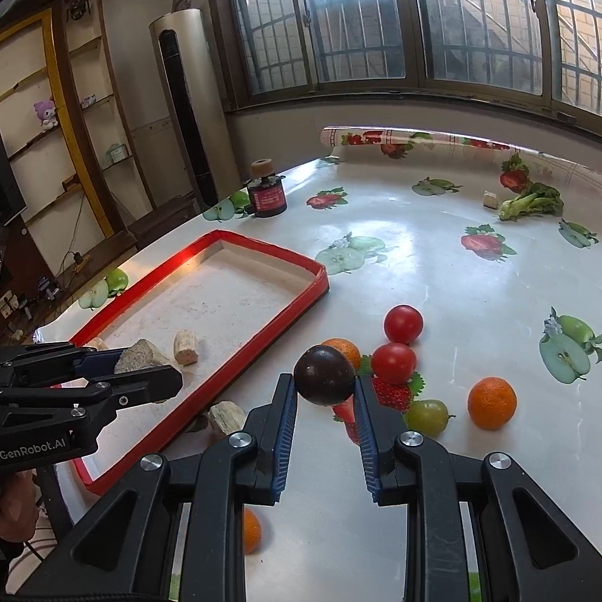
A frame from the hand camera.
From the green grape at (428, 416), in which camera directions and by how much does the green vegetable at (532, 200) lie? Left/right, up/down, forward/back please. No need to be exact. right 0.27 m, up 0.24 m, forward 0.19 m
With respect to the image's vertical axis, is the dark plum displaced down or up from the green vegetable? down
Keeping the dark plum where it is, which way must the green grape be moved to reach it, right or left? left
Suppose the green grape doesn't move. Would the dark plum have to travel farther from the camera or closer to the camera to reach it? farther
